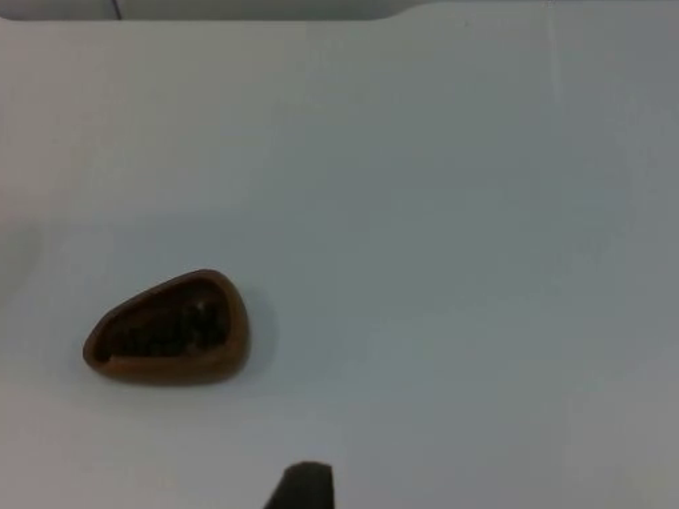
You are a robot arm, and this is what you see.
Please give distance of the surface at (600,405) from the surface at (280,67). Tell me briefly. 396 mm
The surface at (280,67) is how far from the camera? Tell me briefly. Its depth is about 692 mm.
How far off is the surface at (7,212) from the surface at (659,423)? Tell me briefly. roughly 453 mm
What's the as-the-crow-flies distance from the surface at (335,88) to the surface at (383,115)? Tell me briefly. roughly 54 mm
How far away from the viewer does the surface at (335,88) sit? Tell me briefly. It's 666 mm away.
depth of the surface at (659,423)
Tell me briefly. Approximately 433 mm.
